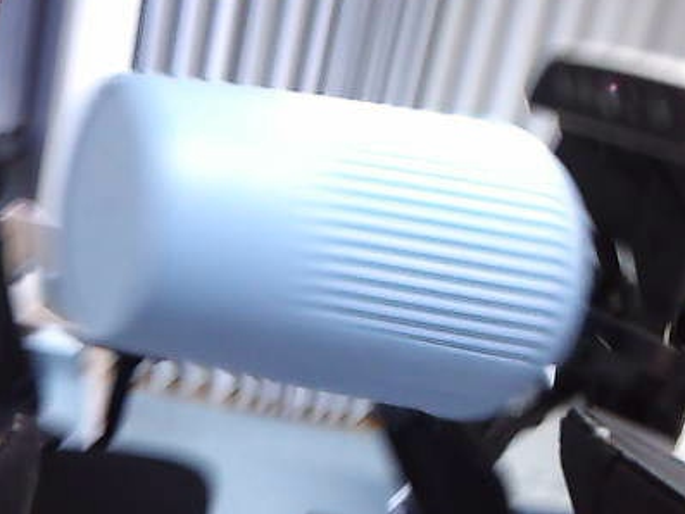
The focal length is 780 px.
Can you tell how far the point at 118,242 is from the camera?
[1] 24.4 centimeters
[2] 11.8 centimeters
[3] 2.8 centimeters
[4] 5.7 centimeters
1
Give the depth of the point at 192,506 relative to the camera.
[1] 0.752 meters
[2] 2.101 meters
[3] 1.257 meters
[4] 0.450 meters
2
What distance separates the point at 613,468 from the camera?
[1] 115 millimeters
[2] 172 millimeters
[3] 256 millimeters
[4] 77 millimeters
1
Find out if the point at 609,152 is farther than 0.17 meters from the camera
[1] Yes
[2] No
1
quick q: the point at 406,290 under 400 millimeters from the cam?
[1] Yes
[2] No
1
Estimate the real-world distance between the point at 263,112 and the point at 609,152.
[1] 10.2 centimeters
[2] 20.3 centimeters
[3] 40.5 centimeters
2
